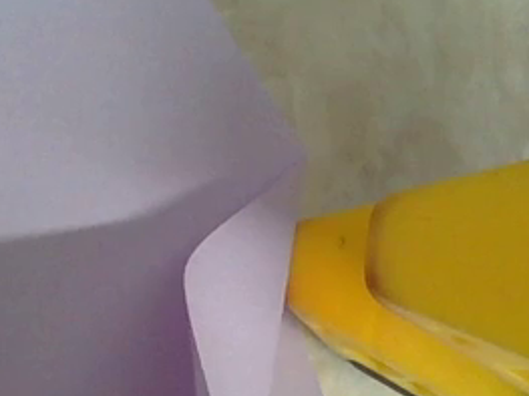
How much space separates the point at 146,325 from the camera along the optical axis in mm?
132

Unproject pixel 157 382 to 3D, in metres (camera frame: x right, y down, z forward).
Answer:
(-0.018, 0.032, 0.133)

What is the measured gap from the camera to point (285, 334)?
0.165m

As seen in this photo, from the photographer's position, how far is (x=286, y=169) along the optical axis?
0.572 feet

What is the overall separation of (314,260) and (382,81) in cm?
8.6

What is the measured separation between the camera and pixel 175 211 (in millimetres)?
142

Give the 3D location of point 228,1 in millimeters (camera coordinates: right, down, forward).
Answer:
(-8, -39, 164)

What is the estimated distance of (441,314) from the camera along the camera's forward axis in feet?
0.345

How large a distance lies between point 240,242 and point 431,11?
0.127 m

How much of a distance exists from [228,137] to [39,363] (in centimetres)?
6.4

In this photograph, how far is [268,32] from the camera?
175mm

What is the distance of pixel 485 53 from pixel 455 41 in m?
0.026

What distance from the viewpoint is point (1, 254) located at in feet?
0.363

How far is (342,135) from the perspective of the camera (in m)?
0.197

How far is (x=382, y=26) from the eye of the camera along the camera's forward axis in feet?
0.731

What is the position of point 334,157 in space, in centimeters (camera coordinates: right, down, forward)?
(1.6, -0.9, 19.2)
